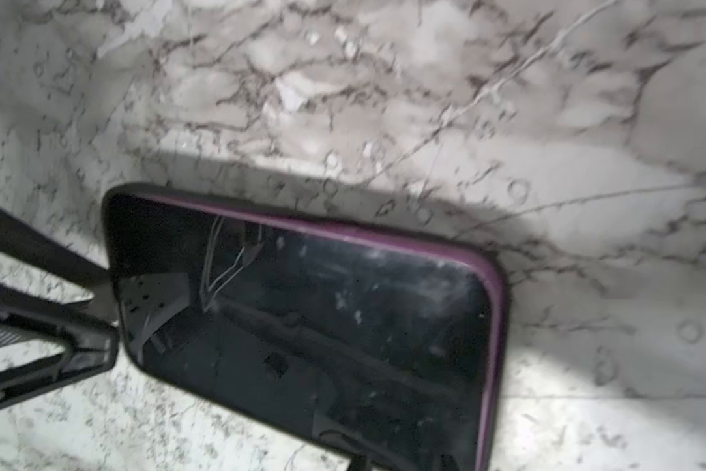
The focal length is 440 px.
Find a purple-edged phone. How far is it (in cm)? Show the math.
Location: (328, 325)
Opposite edges: (277, 428), (317, 217)
Span in pixels = √((317 − 277)² + (428 − 217)²) = 215 px
Real span ≈ 7.2 cm
Distance from the camera = focal length × real span / span in pixels = 440 × 7.2 / 215 = 14.7 cm
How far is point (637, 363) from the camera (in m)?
0.11
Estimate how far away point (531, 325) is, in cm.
12.3
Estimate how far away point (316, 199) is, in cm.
14.5
